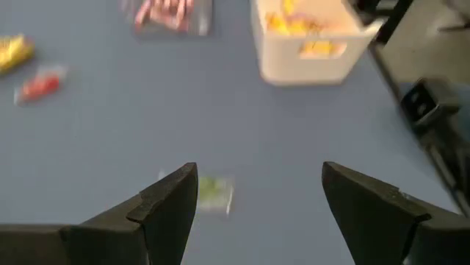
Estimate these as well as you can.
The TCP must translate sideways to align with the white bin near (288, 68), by five centimetres to the right.
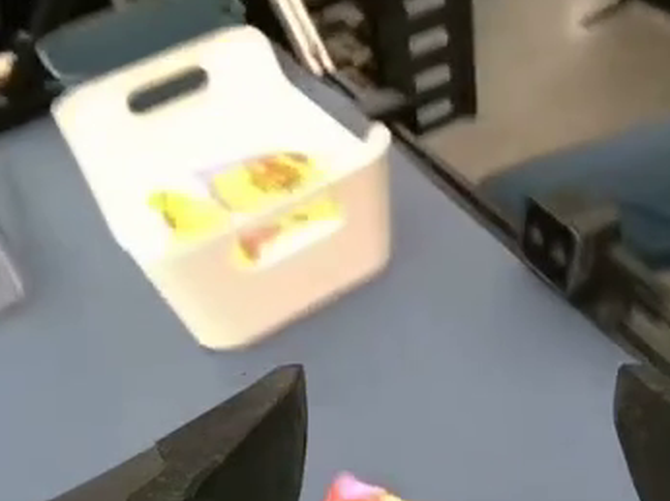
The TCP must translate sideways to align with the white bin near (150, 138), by eighteen centimetres to the left.
